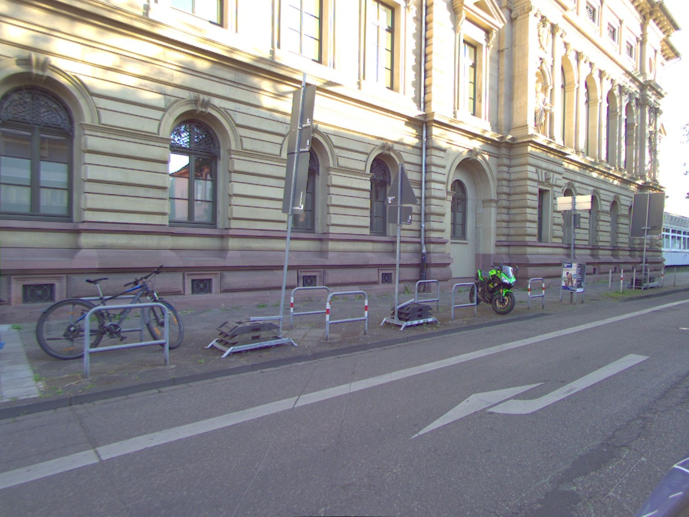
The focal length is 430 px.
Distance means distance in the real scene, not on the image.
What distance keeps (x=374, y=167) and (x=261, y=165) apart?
179 inches

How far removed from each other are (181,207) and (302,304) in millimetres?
3583

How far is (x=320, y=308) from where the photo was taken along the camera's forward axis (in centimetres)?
979

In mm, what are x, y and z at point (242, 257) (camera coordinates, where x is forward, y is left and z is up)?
(10095, 2406, 18)

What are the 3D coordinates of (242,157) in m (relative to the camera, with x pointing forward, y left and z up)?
(10.27, 2.45, 2.36)

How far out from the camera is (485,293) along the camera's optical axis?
11068 millimetres

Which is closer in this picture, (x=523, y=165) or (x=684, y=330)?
(x=684, y=330)

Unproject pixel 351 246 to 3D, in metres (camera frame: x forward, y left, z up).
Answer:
(12.49, -0.19, 0.34)

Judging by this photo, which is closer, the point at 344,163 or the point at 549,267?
the point at 344,163

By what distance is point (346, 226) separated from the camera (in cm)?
1244

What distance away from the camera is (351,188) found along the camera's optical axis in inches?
492

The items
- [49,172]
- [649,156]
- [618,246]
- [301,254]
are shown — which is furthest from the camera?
[649,156]

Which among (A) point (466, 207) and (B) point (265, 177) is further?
(A) point (466, 207)

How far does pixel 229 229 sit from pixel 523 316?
7.19 metres

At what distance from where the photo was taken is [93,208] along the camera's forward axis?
8.25m

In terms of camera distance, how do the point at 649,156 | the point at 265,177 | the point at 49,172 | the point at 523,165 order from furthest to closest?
the point at 649,156 → the point at 523,165 → the point at 265,177 → the point at 49,172

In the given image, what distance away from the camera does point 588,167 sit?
21.1 m

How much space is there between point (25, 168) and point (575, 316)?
1224 centimetres

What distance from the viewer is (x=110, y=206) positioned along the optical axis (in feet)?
27.6

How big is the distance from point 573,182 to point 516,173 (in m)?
4.66

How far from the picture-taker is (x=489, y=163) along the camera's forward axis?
16672 millimetres

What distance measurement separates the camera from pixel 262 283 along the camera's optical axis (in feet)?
34.5

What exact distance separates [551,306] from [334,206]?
22.0ft
